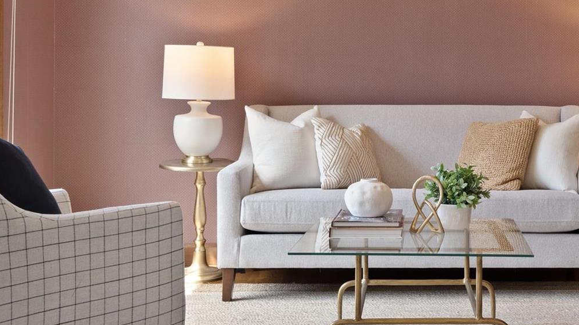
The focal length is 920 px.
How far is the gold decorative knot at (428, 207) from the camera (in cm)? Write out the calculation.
Edge pixels: (426, 175), (426, 231)
True span ≈ 22.3 cm
Span in the image = 231 - 175 = 56 px
Depth = focal length * true span / span in the image = 920 * 22.3 / 56 = 366.4 cm
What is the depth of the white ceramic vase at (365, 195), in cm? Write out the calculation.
Edge pixels: (344, 198), (393, 198)
True span ≈ 19.5 cm
Span in the image = 393 - 344 = 49 px
Depth = focal length * true span / span in the image = 920 * 19.5 / 49 = 366.1 cm
